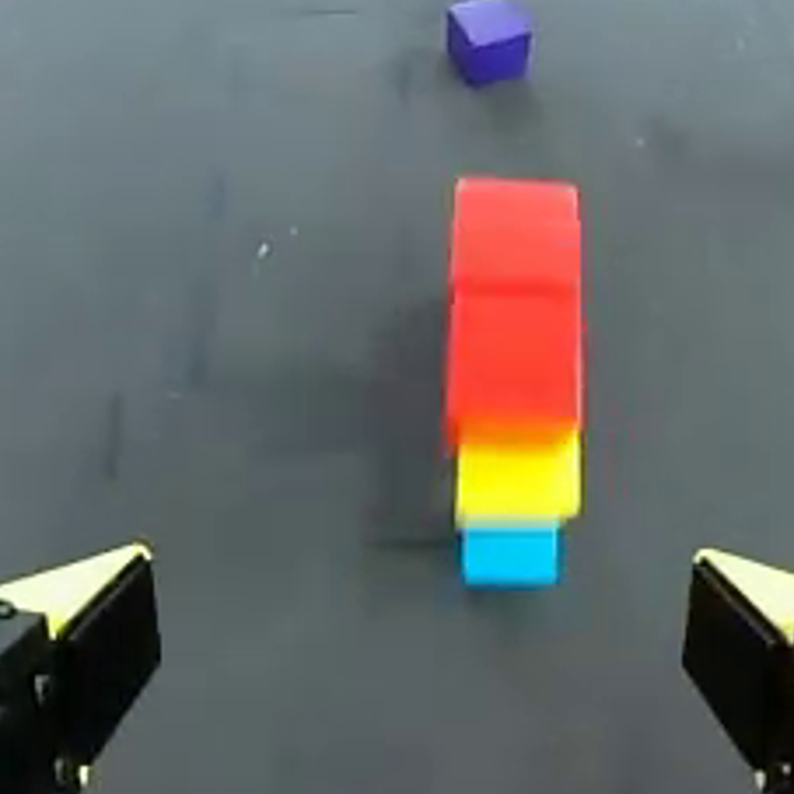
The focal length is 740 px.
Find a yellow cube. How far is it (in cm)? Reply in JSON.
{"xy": [519, 484], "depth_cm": 18.4}
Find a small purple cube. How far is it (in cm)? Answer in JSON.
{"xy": [491, 33], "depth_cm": 33.0}
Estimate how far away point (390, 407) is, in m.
0.28
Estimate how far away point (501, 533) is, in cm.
22.4
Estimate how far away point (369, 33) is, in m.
0.37
